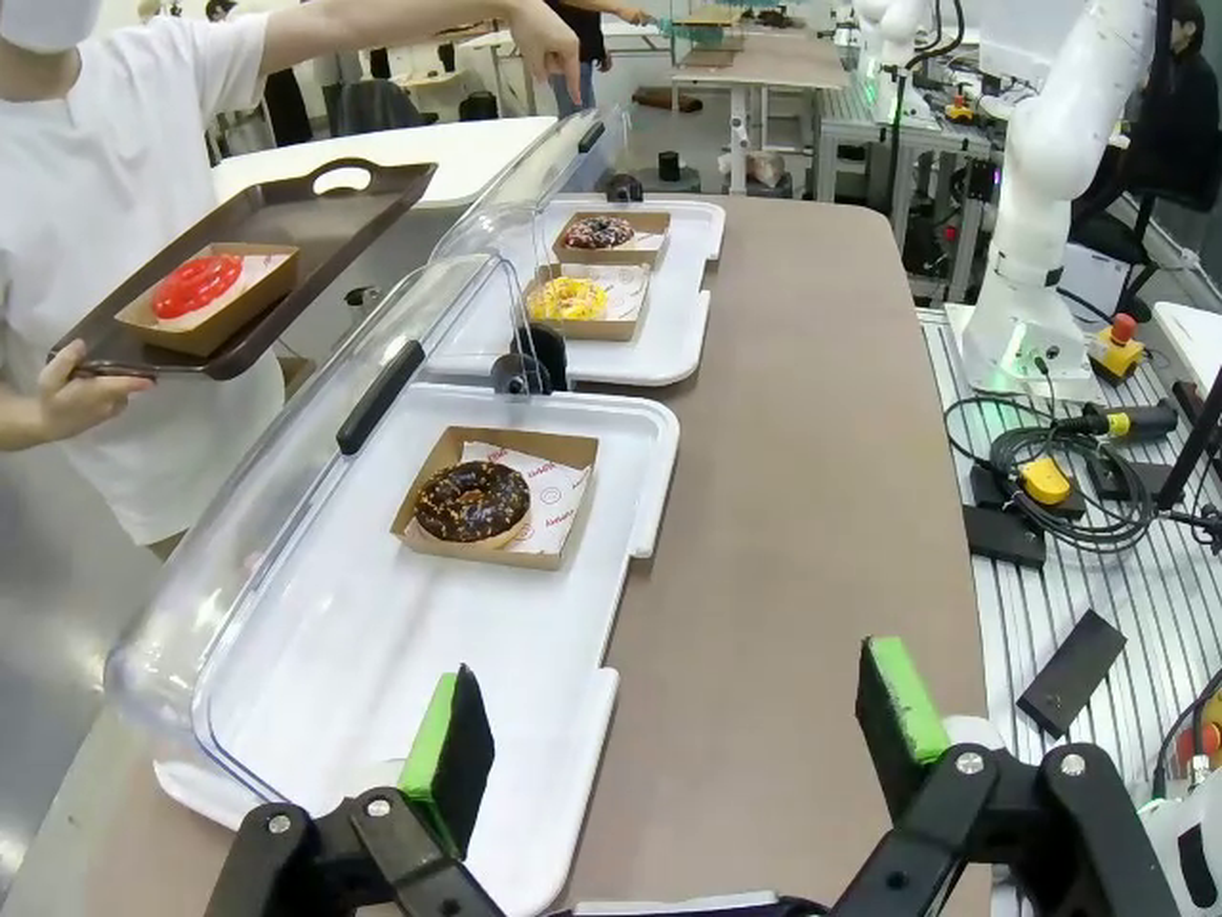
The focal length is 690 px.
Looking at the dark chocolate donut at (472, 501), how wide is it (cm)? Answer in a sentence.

It measures about 8.9 cm.

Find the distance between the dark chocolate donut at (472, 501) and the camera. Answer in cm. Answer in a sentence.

The dark chocolate donut at (472, 501) sits about 53.9 cm away.

